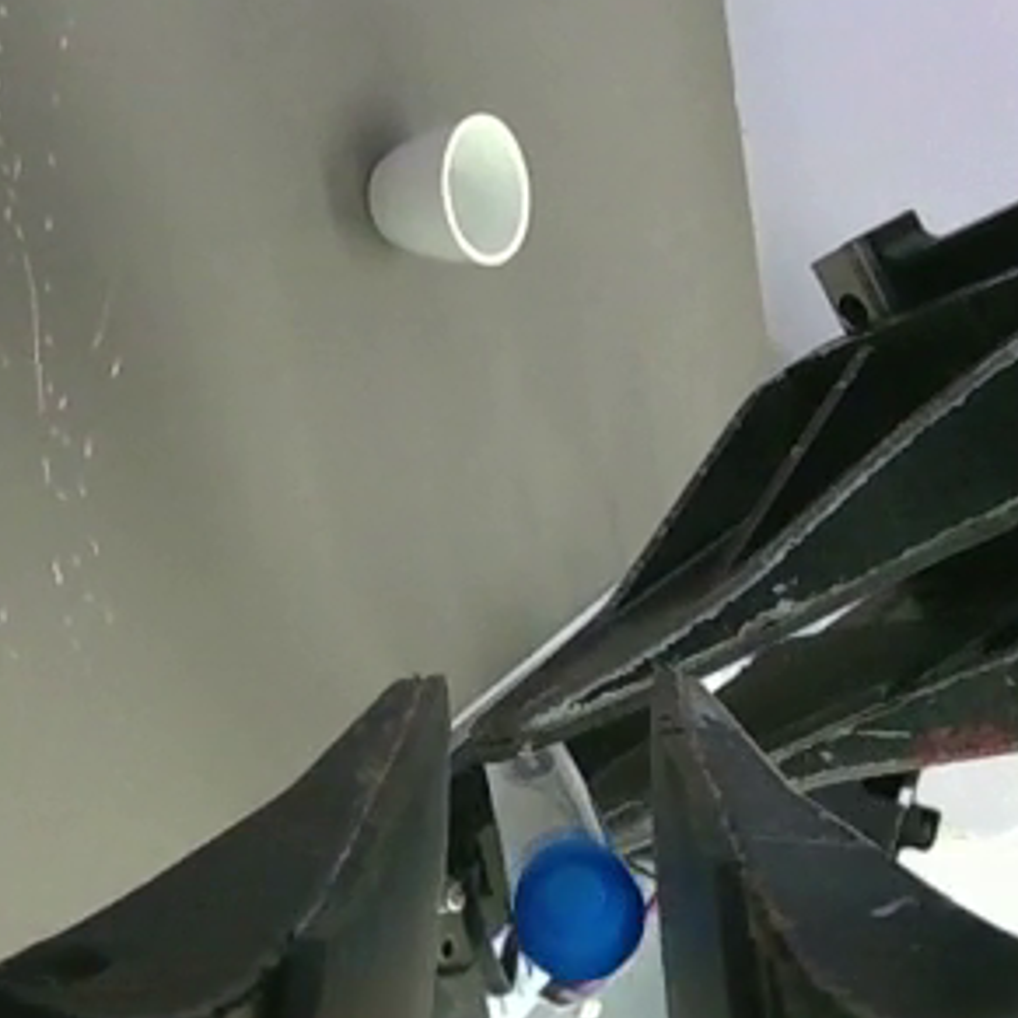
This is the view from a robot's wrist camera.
* **object width the blue cap:** 0.5 inches.
* **grip width for the white round cup:** 2.0 inches.
* **depth reading for the blue cap:** 5.2 inches.
